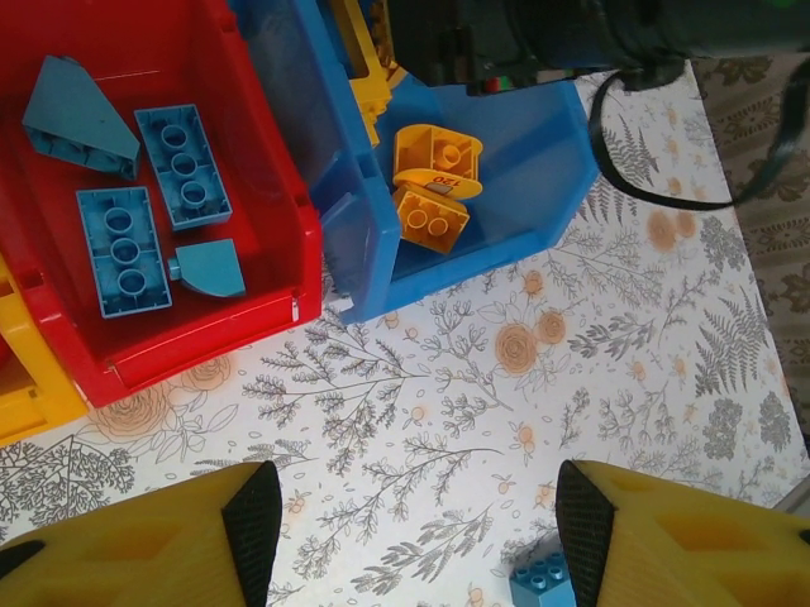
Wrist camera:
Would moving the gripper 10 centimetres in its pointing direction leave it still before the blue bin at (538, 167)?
yes
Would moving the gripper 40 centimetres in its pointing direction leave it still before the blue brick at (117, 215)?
no
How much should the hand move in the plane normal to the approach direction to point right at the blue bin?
7.9 centimetres to the right and 1.4 centimetres up
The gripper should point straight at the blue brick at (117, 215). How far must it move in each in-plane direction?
15.0 centimetres to the left and 0.4 centimetres up
